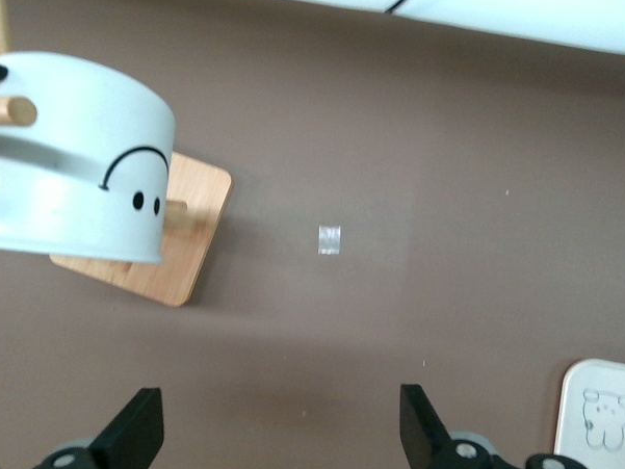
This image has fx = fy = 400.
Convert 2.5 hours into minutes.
2.5 hours is 150 minutes.

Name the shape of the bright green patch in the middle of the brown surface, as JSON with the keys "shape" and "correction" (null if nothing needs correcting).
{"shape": "rectangle", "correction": "The patch is silvery grey, not bright green."}

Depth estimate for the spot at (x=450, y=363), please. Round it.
about 45 cm

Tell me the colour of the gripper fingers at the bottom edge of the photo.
The gripper fingers are black.

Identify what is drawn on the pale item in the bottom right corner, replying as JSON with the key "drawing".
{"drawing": "a simple outlined cartoon animal"}

